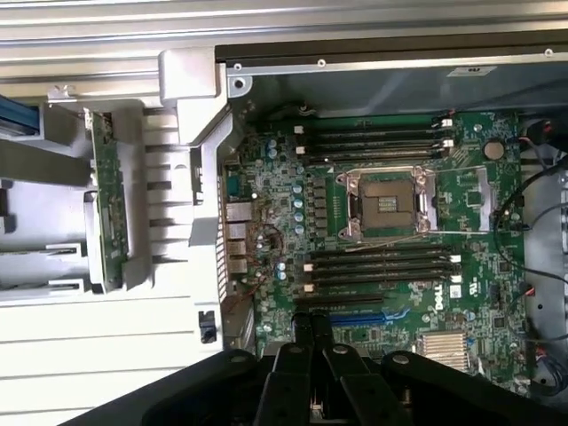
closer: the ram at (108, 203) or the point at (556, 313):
The ram at (108, 203)
